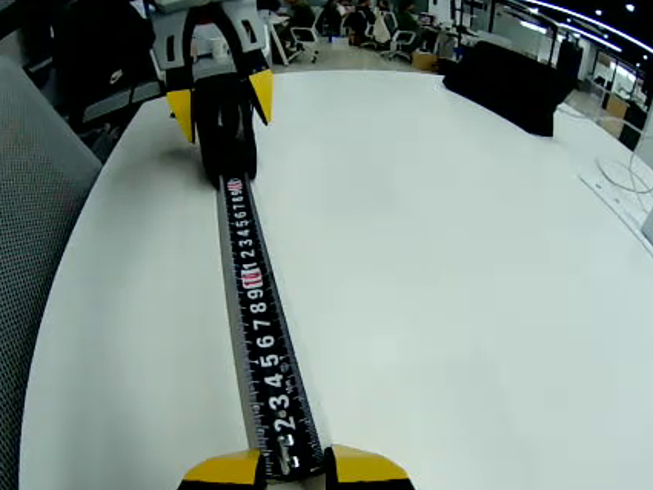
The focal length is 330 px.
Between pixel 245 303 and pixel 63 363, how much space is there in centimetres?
11.6

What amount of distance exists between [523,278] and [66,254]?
1.113 feet

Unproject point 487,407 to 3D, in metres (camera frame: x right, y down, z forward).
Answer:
(0.081, 0.074, 0.130)

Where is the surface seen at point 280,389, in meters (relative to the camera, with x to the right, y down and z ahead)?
(-0.019, 0.060, 0.126)

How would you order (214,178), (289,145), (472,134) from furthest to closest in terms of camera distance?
(472,134), (289,145), (214,178)

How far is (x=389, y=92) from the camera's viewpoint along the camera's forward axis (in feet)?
1.604

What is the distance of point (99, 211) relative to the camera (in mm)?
241

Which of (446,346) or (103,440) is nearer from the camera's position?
(103,440)

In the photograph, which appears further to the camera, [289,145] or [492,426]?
[289,145]

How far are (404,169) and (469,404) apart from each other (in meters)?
0.211

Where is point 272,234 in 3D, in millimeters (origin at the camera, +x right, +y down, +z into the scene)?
(-35, -7, 214)

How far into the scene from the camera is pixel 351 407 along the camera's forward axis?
0.130 metres

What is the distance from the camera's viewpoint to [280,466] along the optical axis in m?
0.100

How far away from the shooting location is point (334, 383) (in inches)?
5.45

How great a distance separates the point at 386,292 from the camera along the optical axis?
18.0 cm

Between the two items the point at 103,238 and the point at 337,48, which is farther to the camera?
the point at 337,48

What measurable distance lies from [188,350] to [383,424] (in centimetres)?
10.1

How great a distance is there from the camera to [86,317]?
0.514 ft

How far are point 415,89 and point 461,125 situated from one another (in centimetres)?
16.2

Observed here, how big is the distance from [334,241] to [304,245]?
0.019 meters

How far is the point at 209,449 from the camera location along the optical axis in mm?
111

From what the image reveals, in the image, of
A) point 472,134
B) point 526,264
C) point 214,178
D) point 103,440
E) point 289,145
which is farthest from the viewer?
point 472,134

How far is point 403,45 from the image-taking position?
4.074 metres
